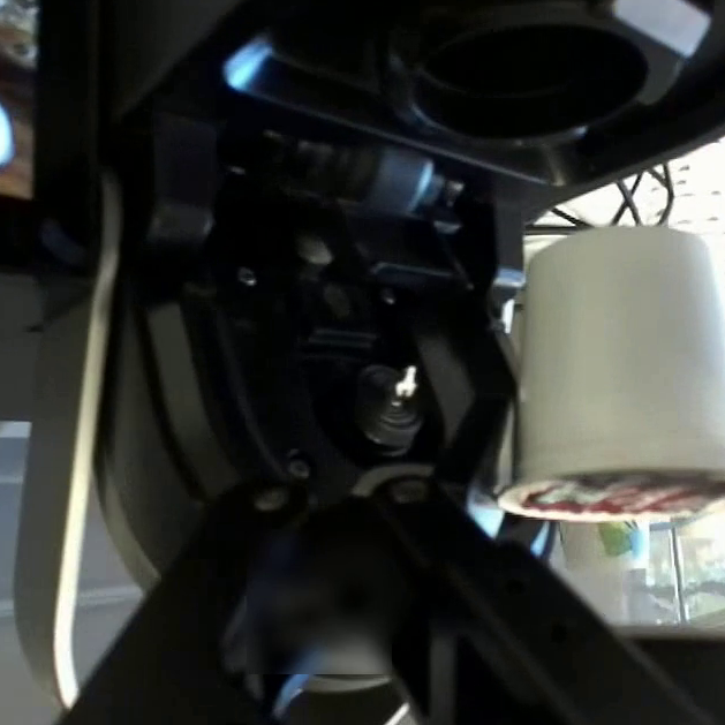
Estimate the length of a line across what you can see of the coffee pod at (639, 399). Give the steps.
Actual size ≈ 5.3 cm
Edge pixels: (639, 228), (639, 520)
Size in the image = 520 - 228 = 292 px
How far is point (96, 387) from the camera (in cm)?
17.6
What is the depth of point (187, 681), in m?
0.085
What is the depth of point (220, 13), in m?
0.144
